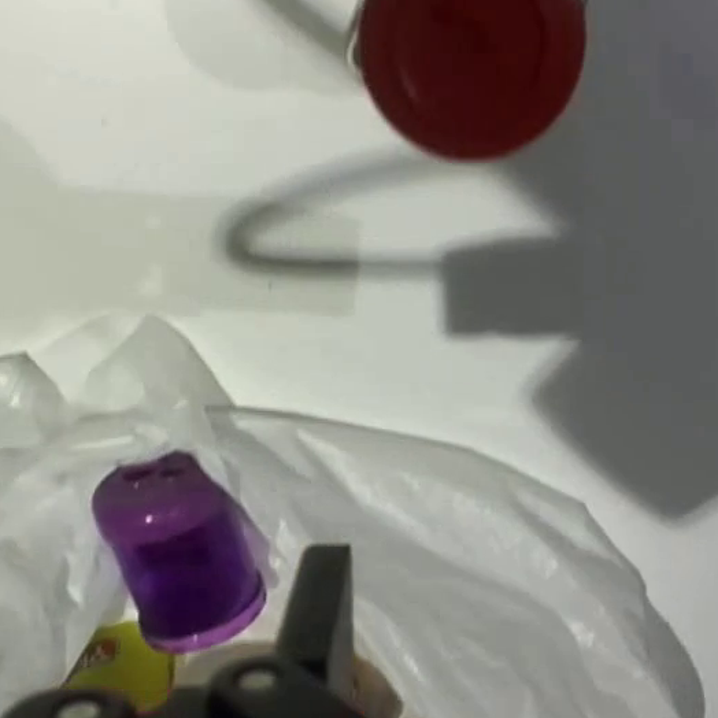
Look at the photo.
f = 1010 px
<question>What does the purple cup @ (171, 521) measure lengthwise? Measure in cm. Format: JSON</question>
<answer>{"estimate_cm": 6.7}</answer>
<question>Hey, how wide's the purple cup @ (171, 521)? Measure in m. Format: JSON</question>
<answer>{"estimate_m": 0.045}</answer>
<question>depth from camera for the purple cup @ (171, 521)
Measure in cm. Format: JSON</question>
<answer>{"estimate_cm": 32.8}</answer>
